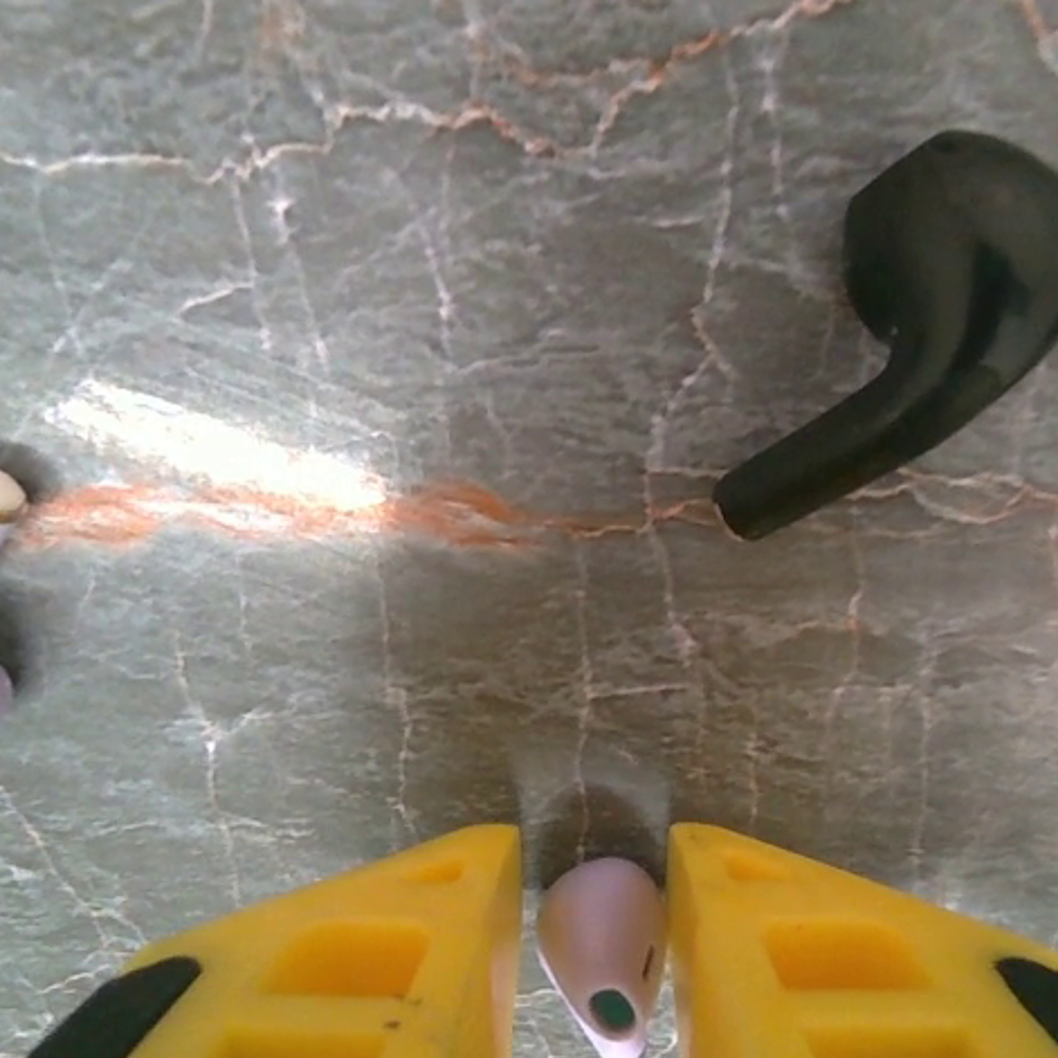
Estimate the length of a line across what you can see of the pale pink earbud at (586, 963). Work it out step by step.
True span ~ 1.3 cm
Opposite edges: (540, 963), (663, 963)
Apparent span = 663 - 540 = 123 px
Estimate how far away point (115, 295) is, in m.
0.070
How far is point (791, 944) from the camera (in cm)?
7.0
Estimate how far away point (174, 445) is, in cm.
7.6
